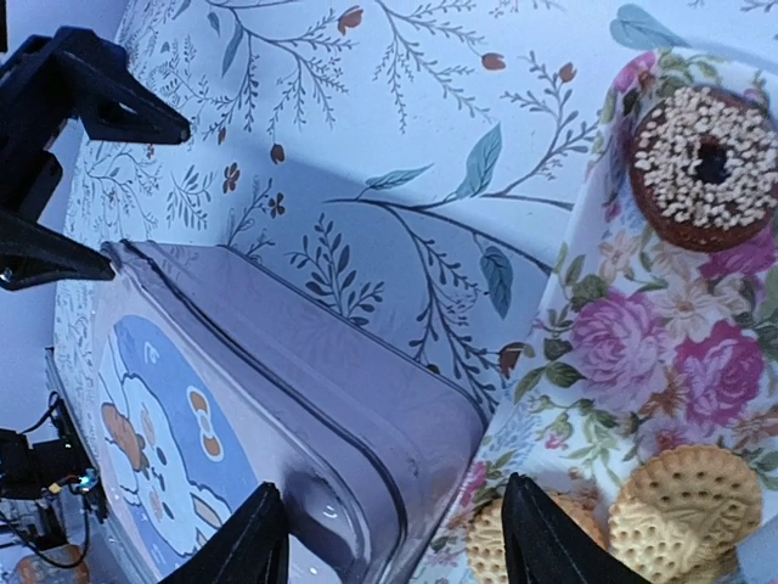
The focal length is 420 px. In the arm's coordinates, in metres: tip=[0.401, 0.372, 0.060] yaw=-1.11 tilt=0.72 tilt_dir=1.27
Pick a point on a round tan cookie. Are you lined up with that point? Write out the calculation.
Round tan cookie: pixel (689, 504)
Where the gripper would land, going straight down: (395, 501)
Offset right in the image: about 0.073 m
Offset up in the image: about -0.010 m
Image right, in the arm's axes = (cos(yaw), sin(yaw)) = (cos(-1.11), sin(-1.11)) = (0.445, -0.896)
Image up, in the arm's axes = (-sin(yaw), cos(yaw)) = (0.896, 0.445)
Move = offset right * image right + offset up * image up = 0.073 * (0.445, -0.896) + (-0.010) * (0.896, 0.445) = (0.024, -0.070) m
Goal = tip + move = (0.401, 0.372) + (0.024, -0.070) = (0.425, 0.302) m
Length of the move = sqrt(0.024^2 + (-0.070)^2) = 0.074 m
Lined up (within 0.02 m)? 0.074 >= 0.02, so no
